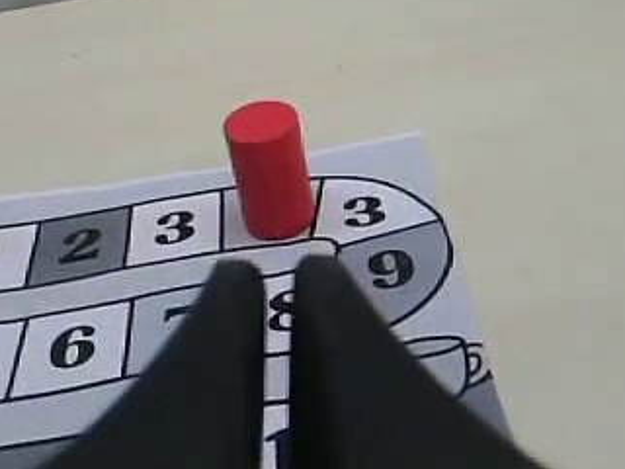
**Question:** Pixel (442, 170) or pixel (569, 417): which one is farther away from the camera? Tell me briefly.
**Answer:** Looks like pixel (442, 170).

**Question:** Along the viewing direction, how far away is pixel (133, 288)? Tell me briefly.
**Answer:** Roughly 43 cm.

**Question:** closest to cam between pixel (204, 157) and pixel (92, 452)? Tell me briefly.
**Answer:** Pixel (92, 452) is the nearer one.

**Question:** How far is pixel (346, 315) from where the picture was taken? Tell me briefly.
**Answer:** 10 cm.

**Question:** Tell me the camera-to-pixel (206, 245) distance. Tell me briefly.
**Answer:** 45 cm from the camera.

